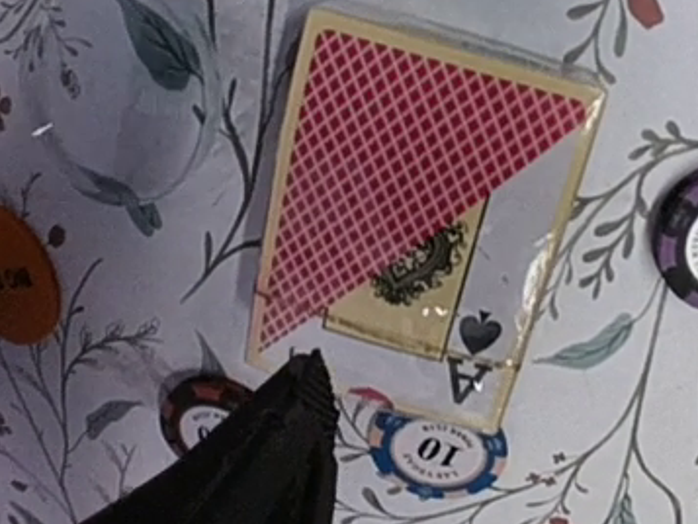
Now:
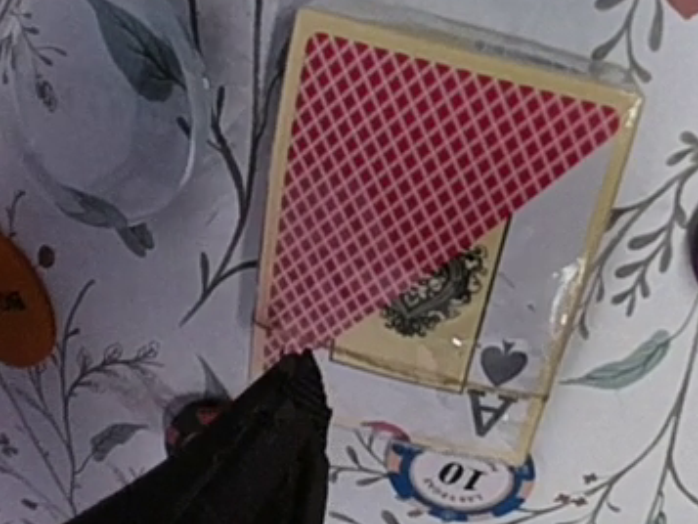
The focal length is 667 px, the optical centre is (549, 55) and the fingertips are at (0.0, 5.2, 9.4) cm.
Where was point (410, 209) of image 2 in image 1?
[401, 187]
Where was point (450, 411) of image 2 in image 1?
[430, 378]
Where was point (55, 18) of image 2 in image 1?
[82, 13]
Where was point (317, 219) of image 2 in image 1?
[318, 196]
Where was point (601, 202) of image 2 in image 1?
[568, 185]
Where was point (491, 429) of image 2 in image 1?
[467, 396]
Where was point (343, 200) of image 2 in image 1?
[341, 178]
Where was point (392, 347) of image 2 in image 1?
[379, 314]
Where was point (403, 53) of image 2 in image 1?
[400, 49]
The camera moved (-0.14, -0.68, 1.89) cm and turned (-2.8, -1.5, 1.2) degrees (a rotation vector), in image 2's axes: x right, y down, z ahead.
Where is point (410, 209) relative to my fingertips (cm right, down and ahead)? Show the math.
Same point in image 1: (401, 187)
Lens distortion: small
With the camera's turn undone = (401, 187) rotated by (2.8, 1.5, -1.2) degrees = (423, 156)
Disparity in y = 156 - 209 = -53 px
Pixels from centre = 156 - 55 = 101 px
Depth = (focal length * move down - pixels from centre * move ahead) / disparity = (667 * (-0.68) - 101 * 1.89) / (-53) = (-453.56 - 190.89) / (-53) = -644.45 / (-53) = 12.2 cm
Right of the camera = (x - centre x) * depth / focal length = (410 - 549) * 12.2 / 667 = -2.5 cm
Down from the camera = (y - centre y) * depth / focal length = (209 - 55) * 12.2 / 667 = 2.8 cm
Offset = (right, down, depth) - fingertips = (-2.5, 2.8, 12.2) - (0.0, 5.2, 9.4) = (-2.5, -2.4, 2.8) cm
Is that point where the fingertips would close? no
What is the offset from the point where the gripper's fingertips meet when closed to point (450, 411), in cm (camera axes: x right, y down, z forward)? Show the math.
Same point in image 1: (430, 378)
Lens distortion: too large to triangulate
Estimated depth ≈ 12.8 cm
Right of the camera ≈ -2.1 cm
Down from the camera ≈ 7.6 cm
Offset = (right, down, depth) - fingertips = (-2.1, 7.6, 12.8) - (0.0, 5.2, 9.4) = (-2.1, 2.4, 3.4) cm
Is that point where the fingertips would close? no
